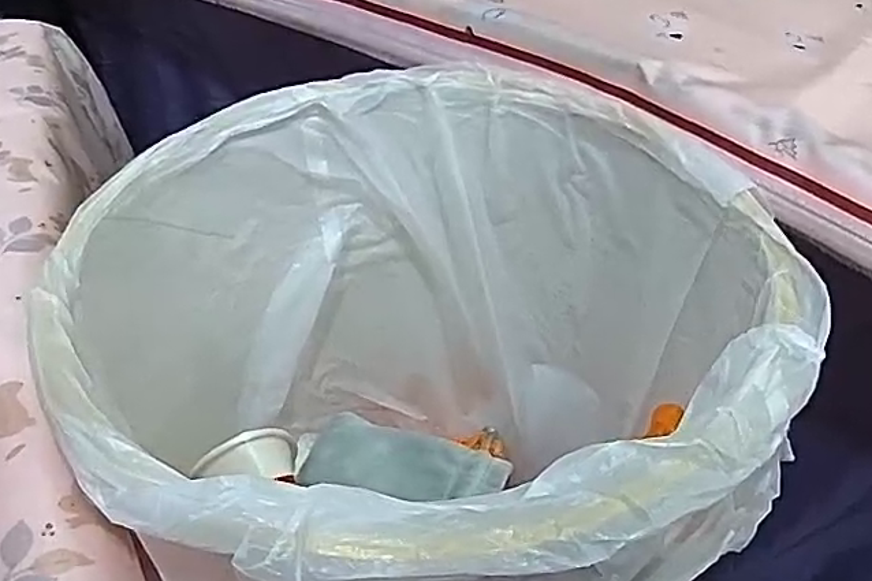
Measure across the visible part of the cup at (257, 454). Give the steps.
Real size ~ 3.5 cm
Endpoints: (204, 454), (297, 454)
Size in pixels = 297 - 204 = 93 px
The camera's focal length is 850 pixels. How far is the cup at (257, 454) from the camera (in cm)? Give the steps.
Distance = focal length * real size / size in pixels = 850 * 3.5 / 93 = 32.0 cm
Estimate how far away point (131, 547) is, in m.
0.222
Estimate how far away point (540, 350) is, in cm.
41.8
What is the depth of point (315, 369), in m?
0.425
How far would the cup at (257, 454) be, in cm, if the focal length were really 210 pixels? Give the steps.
Distance = focal length * real size / size in pixels = 210 * 3.5 / 93 = 7.9 cm
